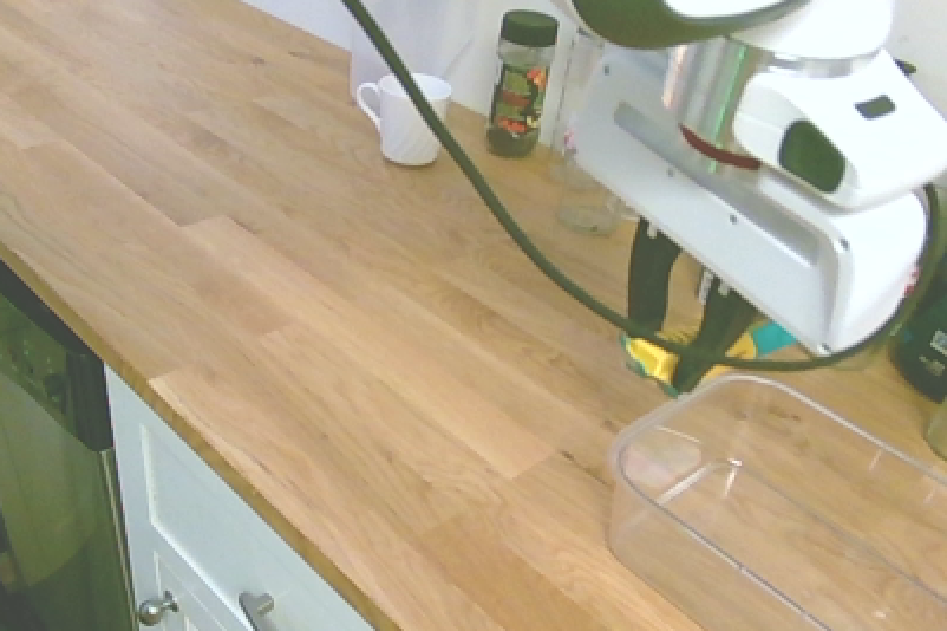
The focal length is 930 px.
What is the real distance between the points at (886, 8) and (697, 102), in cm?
8.1
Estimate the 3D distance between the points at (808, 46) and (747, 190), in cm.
8.1
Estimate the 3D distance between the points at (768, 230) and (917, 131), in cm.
7.5
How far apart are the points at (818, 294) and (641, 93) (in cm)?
14.0
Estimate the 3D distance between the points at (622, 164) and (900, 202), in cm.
15.4
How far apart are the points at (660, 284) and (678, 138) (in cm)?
9.4
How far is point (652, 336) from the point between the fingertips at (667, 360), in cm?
1.8
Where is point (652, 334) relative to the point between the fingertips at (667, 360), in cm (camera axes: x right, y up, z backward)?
-0.7, 1.6, -0.6
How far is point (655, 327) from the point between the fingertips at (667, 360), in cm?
2.1
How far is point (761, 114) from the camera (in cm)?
40.0
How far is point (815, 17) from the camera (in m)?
0.38
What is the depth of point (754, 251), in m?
0.46
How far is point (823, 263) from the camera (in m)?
0.42
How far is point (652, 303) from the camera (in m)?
0.55
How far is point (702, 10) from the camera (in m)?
0.33
